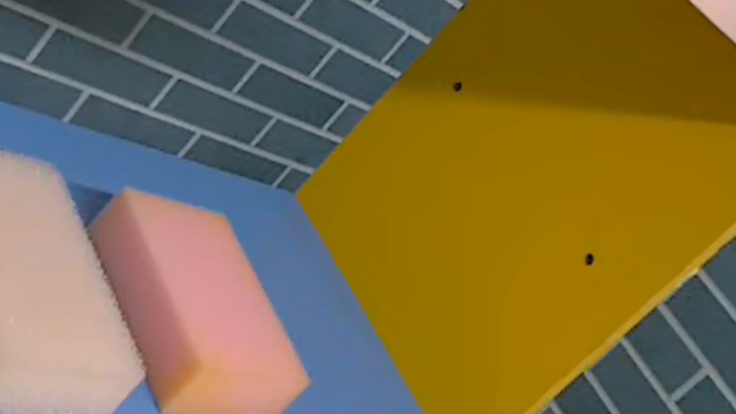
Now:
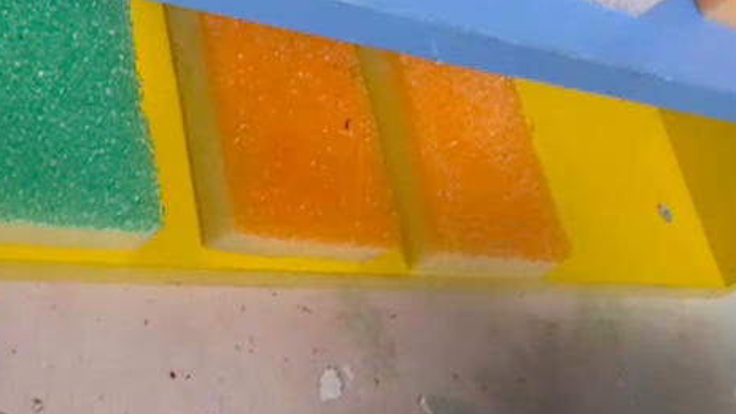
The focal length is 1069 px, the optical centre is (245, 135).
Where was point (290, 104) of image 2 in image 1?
out of view
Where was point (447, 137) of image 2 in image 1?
out of view
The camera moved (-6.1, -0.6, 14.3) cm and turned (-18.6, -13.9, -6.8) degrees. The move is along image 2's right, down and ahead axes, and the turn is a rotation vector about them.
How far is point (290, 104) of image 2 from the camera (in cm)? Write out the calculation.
Match in image 1: out of view, so can't triangulate
Depth by eye ≈ 36.5 cm
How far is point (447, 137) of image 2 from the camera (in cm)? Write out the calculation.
Match in image 1: out of view, so can't triangulate
Depth by eye ≈ 40.7 cm
